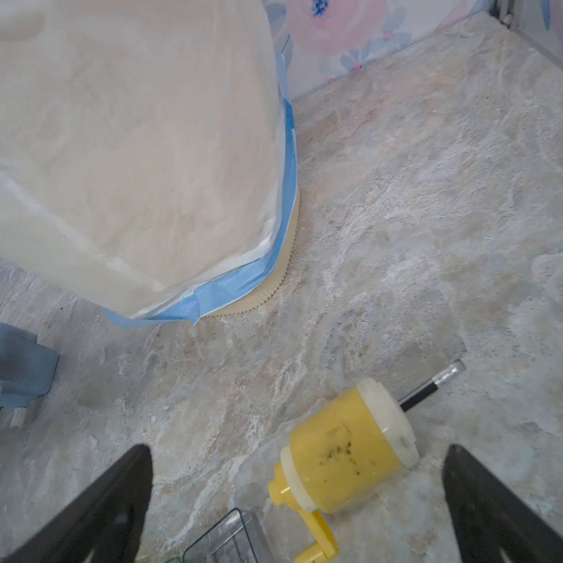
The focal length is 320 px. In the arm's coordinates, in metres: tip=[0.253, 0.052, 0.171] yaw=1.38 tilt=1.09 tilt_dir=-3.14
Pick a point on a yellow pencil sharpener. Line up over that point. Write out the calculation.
Yellow pencil sharpener: at (344, 458)
Going straight down, the gripper lands at: (363, 483)
Offset right in the picture ≈ -0.007 m
Offset up in the picture ≈ 0.011 m
Picture right, in the arm's axes = (cos(yaw), sin(yaw)) = (cos(1.38), sin(1.38)) = (0.190, 0.982)
Picture up, in the arm's axes = (-sin(yaw), cos(yaw)) = (-0.982, 0.190)
Move = offset right × picture right + offset up × picture up = -0.007 × (0.190, 0.982) + 0.011 × (-0.982, 0.190) = (-0.012, -0.005) m
Target = tip + move = (0.253, 0.052) + (-0.012, -0.005) = (0.241, 0.047) m
Distance to move = √((-0.012)² + (-0.005)²) = 0.013 m
Lined up to begin with (within 0.02 m)? 0.013 < 0.02, so yes
